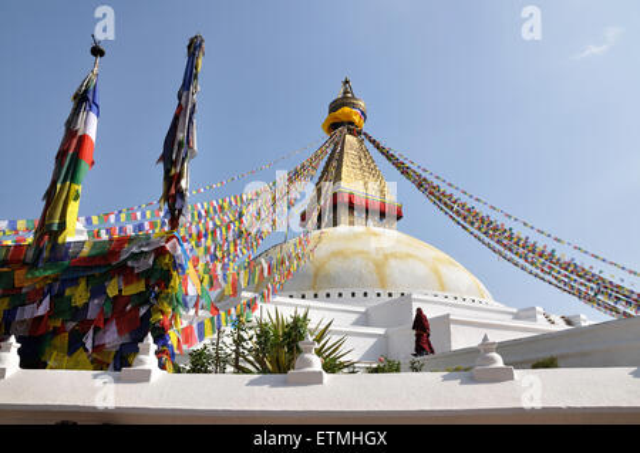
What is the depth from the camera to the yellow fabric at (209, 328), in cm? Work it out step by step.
Opposite edges: (208, 317), (210, 336)
Actual size parallel to the image plane ≈ 30.7 cm
Size in pixels = √((210 - 208)² + (336 - 317)²) = 19 px
Focal length ≈ 510 px
Depth = focal length × actual size / size in pixels = 510 × 30.7 / 19 = 824.1 cm
